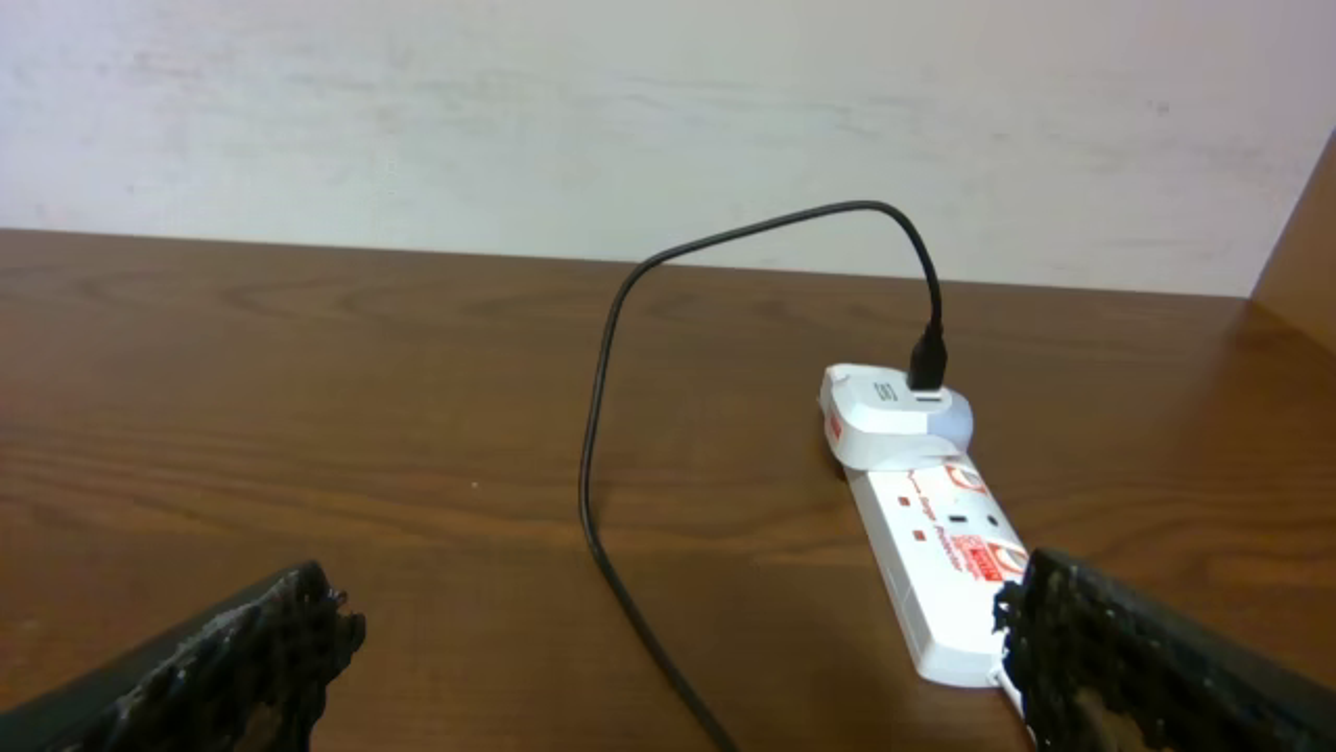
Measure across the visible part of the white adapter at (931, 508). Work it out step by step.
Real span ~ 16.3 cm
Opposite edges: (877, 369), (999, 684)
Span in the image = sqrt((999 - 877)**2 + (684 - 369)**2) = 338 px
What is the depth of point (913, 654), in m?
0.273
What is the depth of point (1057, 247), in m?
0.604
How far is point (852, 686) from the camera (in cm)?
26.1
